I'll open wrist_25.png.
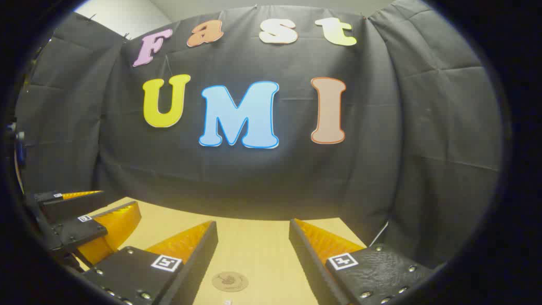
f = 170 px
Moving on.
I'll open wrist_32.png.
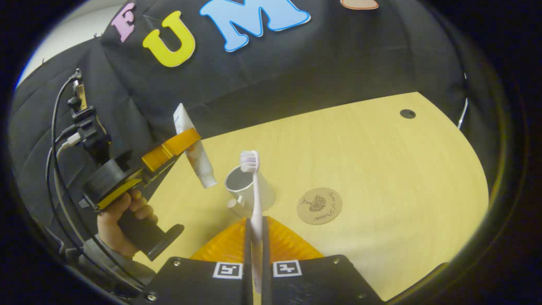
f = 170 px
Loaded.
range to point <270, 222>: 13.4 centimetres
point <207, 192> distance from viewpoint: 46.0 centimetres
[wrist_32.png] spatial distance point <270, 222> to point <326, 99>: 57.7 centimetres
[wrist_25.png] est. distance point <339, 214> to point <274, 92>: 69.3 centimetres
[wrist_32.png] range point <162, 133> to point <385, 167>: 119.6 centimetres
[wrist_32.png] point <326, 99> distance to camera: 58.1 centimetres
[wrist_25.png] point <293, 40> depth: 67.6 centimetres
